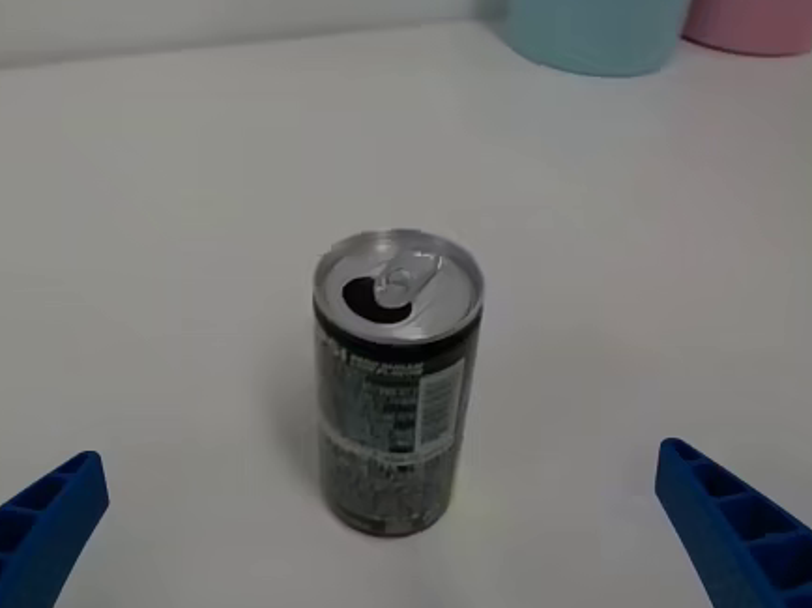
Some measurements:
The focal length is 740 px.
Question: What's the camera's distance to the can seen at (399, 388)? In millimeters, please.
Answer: About 218 millimeters

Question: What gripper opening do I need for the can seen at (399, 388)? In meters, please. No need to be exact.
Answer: About 0.05 meters

